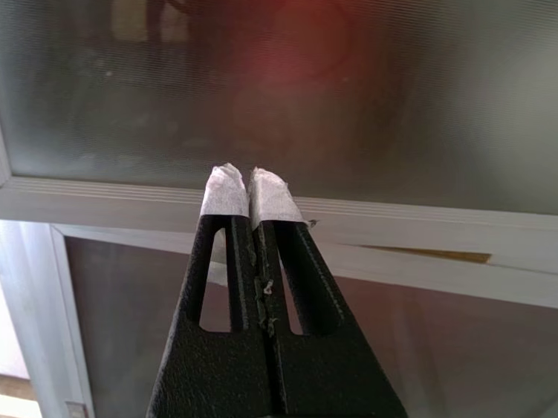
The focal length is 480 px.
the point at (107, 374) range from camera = 49 centimeters.
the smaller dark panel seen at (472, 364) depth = 44 centimeters.
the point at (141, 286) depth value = 39 centimeters.
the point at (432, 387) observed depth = 48 centimeters.
